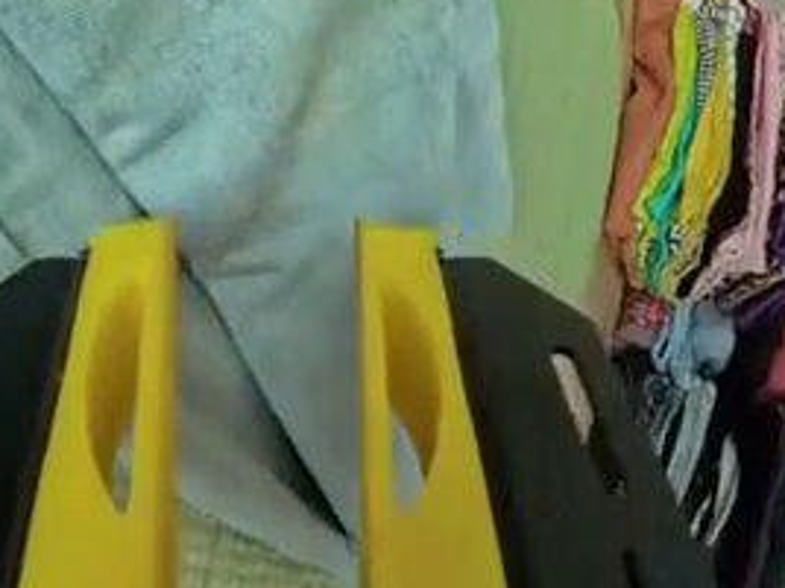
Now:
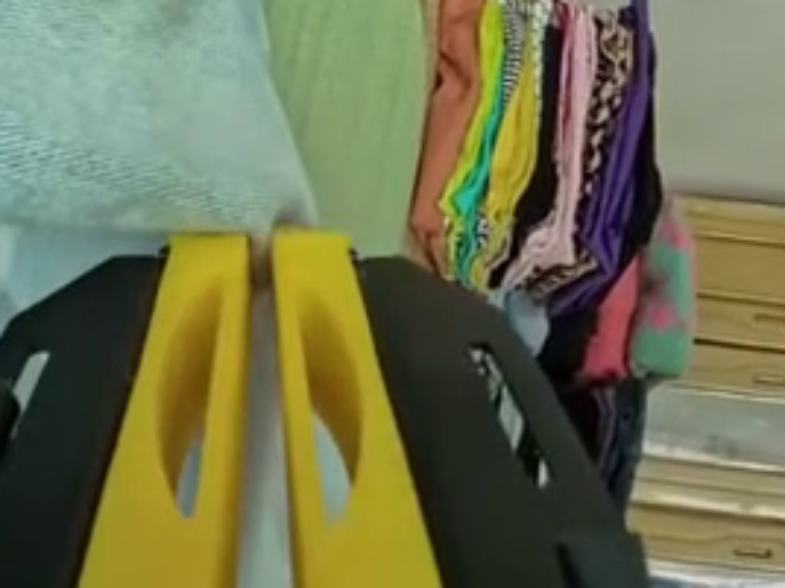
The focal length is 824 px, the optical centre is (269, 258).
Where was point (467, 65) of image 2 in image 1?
[660, 72]
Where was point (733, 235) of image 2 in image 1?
out of view
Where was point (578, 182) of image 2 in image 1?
[771, 190]
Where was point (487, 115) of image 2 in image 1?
[681, 121]
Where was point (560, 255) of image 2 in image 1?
[751, 264]
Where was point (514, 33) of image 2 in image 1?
[706, 39]
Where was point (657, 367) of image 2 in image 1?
out of view
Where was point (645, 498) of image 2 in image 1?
out of view
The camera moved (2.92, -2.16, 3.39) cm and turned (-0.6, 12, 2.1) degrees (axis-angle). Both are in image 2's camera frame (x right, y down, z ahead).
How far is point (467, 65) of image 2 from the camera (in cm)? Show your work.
In image 1: (660, 72)
Lens distortion: too large to triangulate
Depth ≈ 114.6 cm
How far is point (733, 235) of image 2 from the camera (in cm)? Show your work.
In image 1: out of view, so can't triangulate
Depth ≈ 184.1 cm
